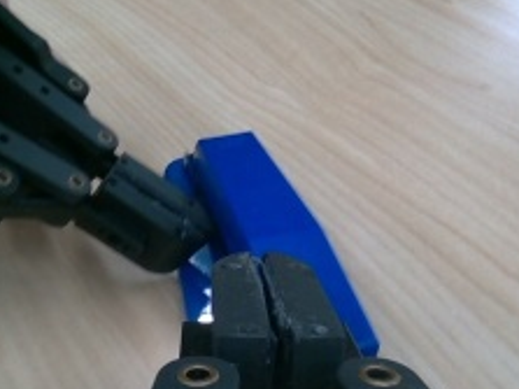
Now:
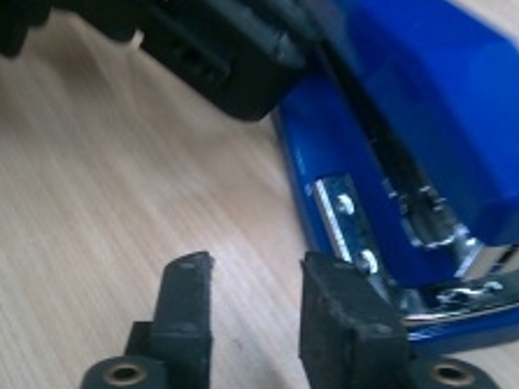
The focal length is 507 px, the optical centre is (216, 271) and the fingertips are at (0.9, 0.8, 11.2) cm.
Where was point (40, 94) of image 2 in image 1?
out of view
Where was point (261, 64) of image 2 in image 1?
[167, 240]
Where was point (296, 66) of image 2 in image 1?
[196, 239]
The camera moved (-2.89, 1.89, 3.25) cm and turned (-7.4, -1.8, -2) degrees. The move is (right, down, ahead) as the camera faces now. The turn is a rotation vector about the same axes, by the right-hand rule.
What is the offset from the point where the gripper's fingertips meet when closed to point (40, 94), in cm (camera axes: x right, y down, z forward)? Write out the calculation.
In image 1: out of view, so can't triangulate
Estimated depth ~ 18.4 cm
Right of the camera = (x - centre x) * depth / focal length = (40 - 216) * 18.4 / 507 = -6.4 cm
Down from the camera = (y - centre y) * depth / focal length = (94 - 271) * 18.4 / 507 = -6.4 cm
From the fingertips = (right, down, depth) - fingertips = (-6.4, -6.4, 18.4) - (0.9, 0.8, 11.2) = (-7.3, -7.2, 7.2) cm
Is that point where the fingertips would close? no
